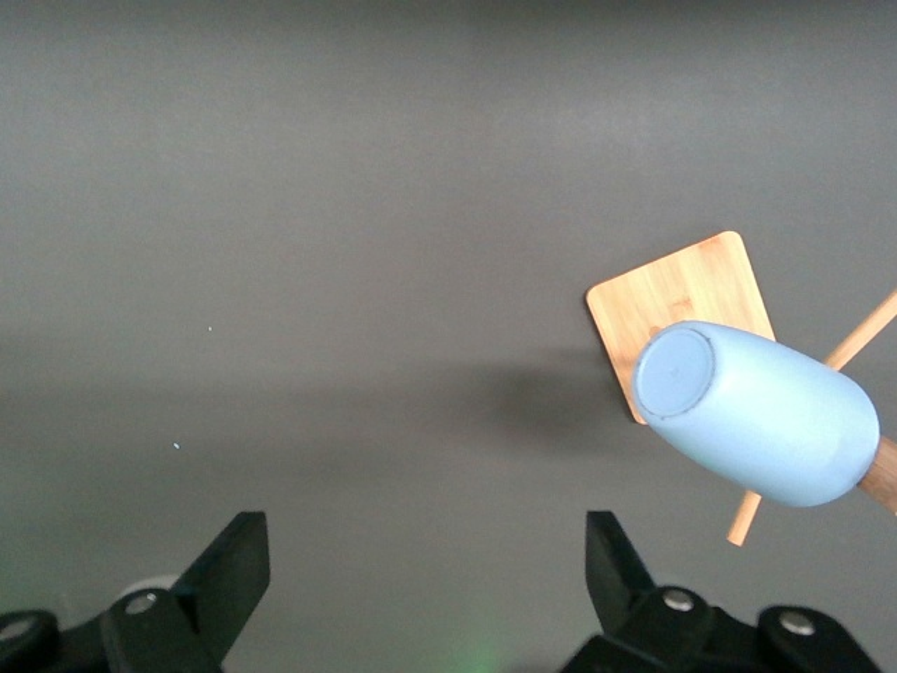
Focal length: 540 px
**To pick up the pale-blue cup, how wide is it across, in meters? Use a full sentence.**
The estimated width of the pale-blue cup is 0.066 meters.

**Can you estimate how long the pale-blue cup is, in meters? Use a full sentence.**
The real-world length of the pale-blue cup comes to approximately 0.119 meters.

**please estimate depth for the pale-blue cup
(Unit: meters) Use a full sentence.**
The pale-blue cup has a depth from the camera of 0.232 meters.

